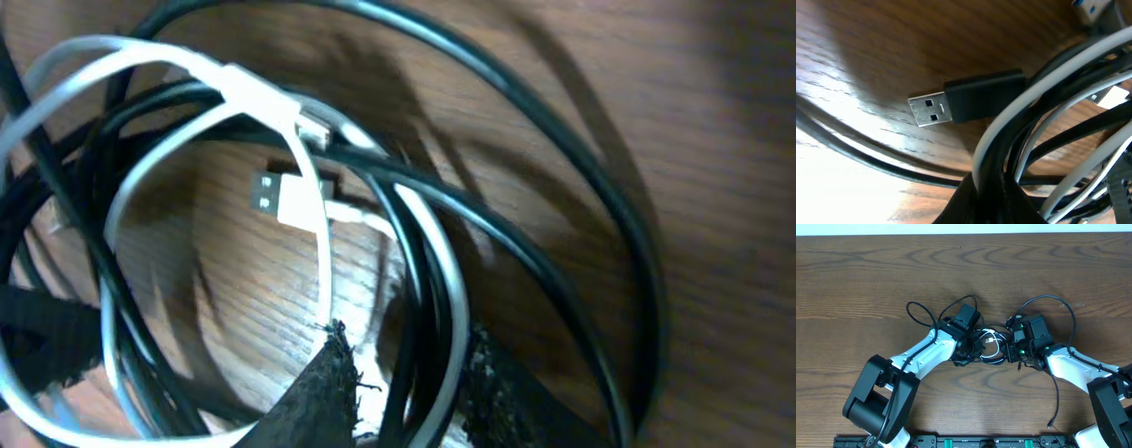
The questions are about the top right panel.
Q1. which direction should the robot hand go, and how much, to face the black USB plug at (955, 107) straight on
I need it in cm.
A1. Needs 1 cm to the left and 4 cm up to point at the black USB plug at (955, 107).

